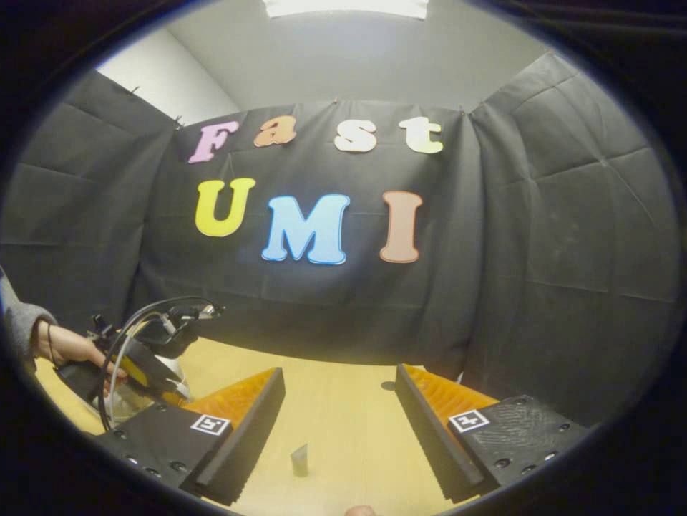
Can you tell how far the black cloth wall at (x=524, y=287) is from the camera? Close to 0.535 m.
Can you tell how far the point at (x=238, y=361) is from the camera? Close to 0.620 m.
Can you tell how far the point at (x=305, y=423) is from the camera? Close to 0.375 m.
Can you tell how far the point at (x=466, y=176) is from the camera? Close to 0.814 m.
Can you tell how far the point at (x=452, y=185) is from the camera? Close to 0.837 m.
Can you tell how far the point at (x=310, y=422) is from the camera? Close to 0.381 m.
